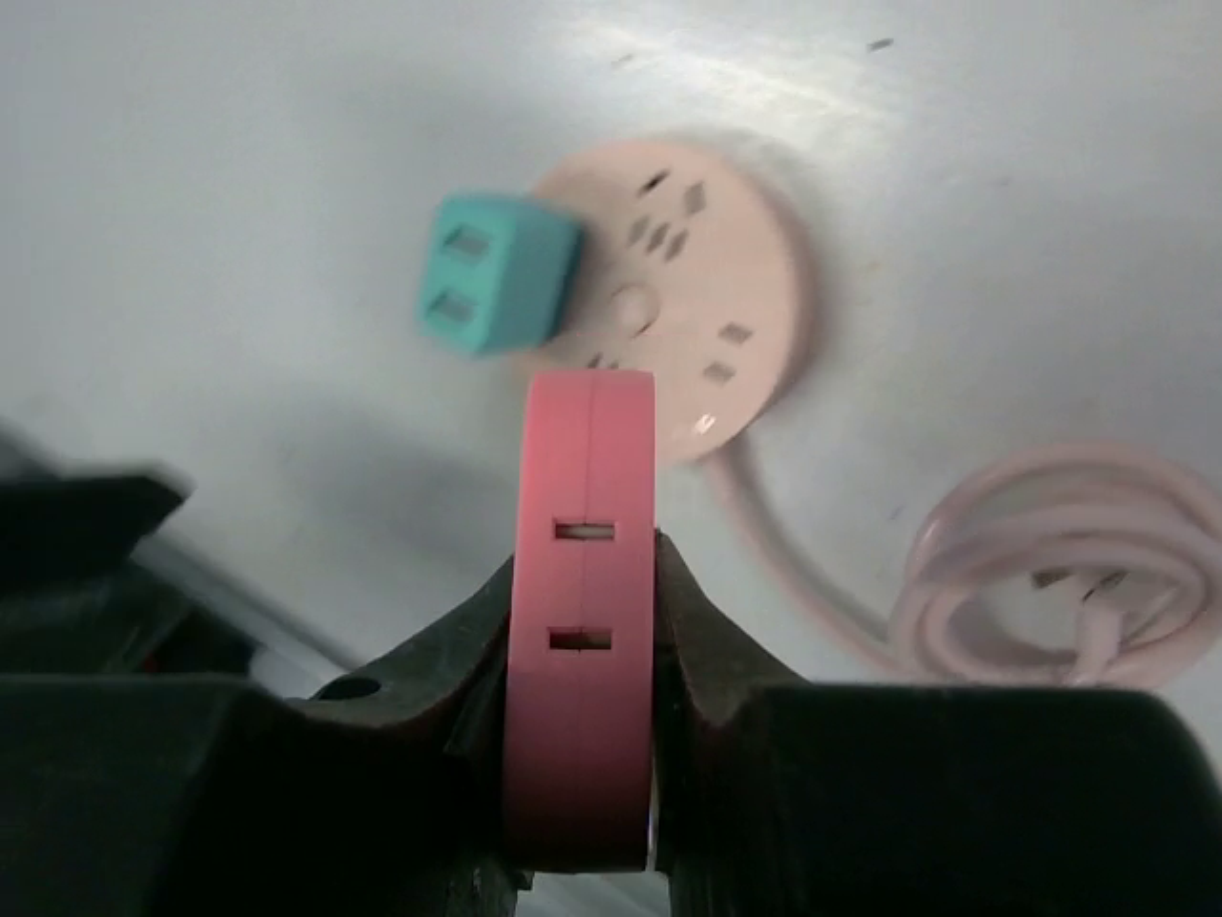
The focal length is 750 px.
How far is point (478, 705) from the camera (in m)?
0.069
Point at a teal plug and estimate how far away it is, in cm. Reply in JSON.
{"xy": [503, 253], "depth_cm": 19.3}
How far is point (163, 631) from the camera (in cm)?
38.4
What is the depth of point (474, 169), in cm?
26.0
